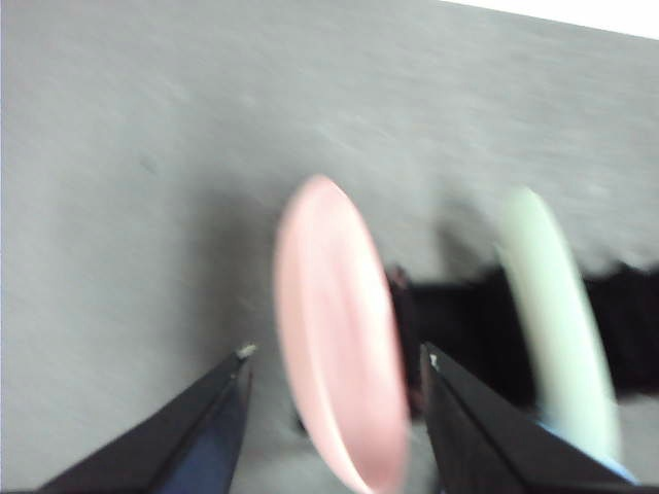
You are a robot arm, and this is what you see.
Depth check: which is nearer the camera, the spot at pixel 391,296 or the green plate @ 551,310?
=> The green plate @ 551,310
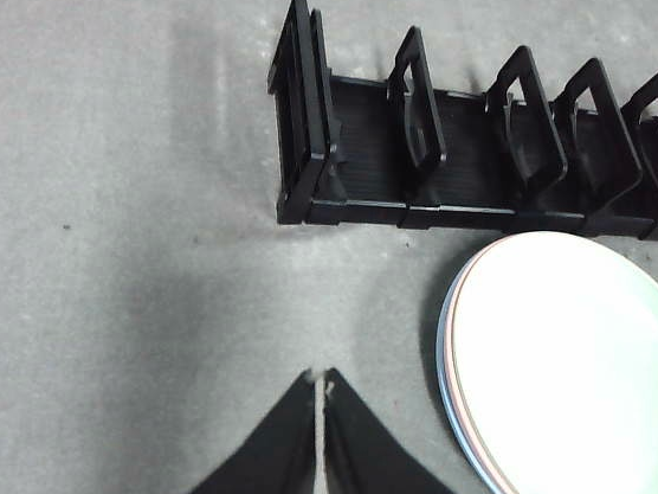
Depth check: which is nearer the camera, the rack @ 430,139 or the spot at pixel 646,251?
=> The rack @ 430,139
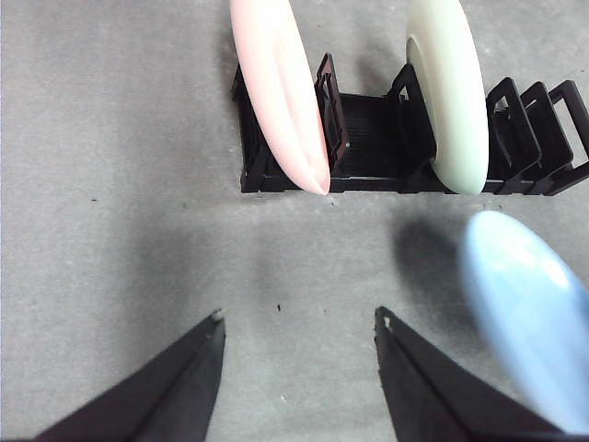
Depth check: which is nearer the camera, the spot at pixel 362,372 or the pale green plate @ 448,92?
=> The pale green plate @ 448,92
